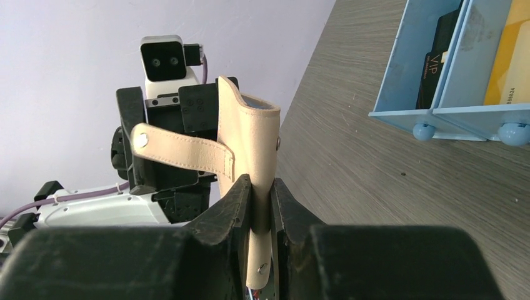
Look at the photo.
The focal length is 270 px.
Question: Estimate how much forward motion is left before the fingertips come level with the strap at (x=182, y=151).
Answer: Around 32 mm forward.

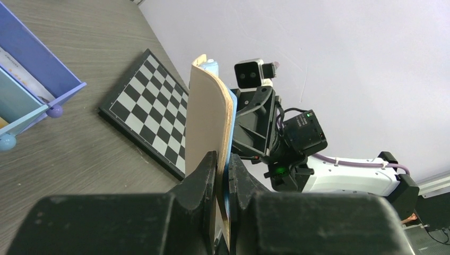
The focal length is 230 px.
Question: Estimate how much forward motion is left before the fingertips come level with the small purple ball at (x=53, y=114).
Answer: Around 126 mm forward.

